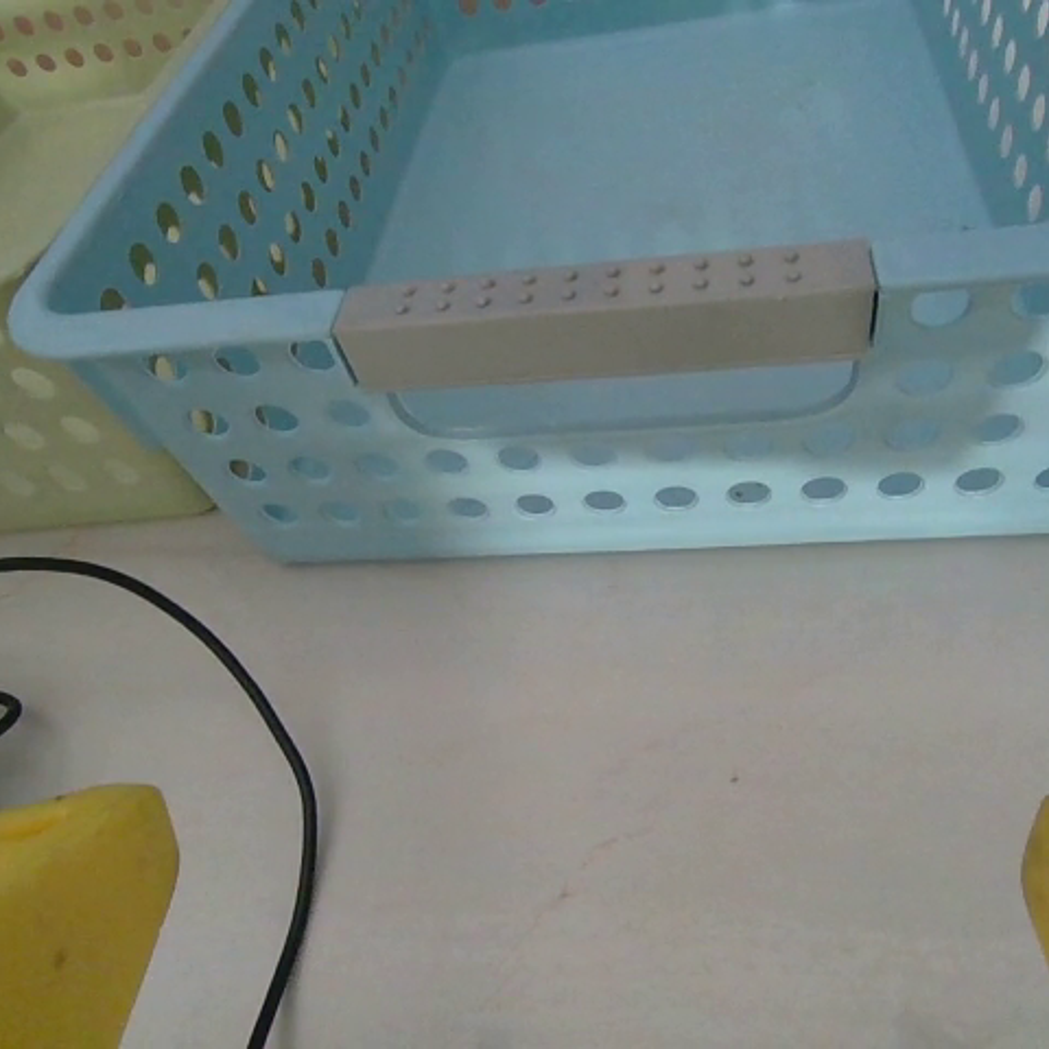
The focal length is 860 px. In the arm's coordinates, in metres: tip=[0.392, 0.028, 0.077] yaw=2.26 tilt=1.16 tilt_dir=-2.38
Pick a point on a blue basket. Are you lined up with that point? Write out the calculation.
Blue basket: pixel (704, 337)
Where the gripper would land if lowered straight down: (653, 965)
Gap right in the image: about 0.017 m
Gap up in the image: about 0.070 m
Image right, in the arm's axes = (cos(yaw), sin(yaw)) = (cos(2.26), sin(2.26)) = (-0.636, 0.772)
Image up, in the arm's axes = (-sin(yaw), cos(yaw)) = (-0.772, -0.636)
Move = gap right * image right + gap up * image up = 0.017 * (-0.636, 0.772) + 0.070 * (-0.772, -0.636) = (-0.065, -0.031) m
Target = tip + move = (0.392, 0.028) + (-0.065, -0.031) = (0.327, -0.003) m
Length of the move = sqrt((-0.065)^2 + (-0.031)^2) = 0.072 m
Lined up (within 0.02 m)? 0.072 >= 0.02, so no
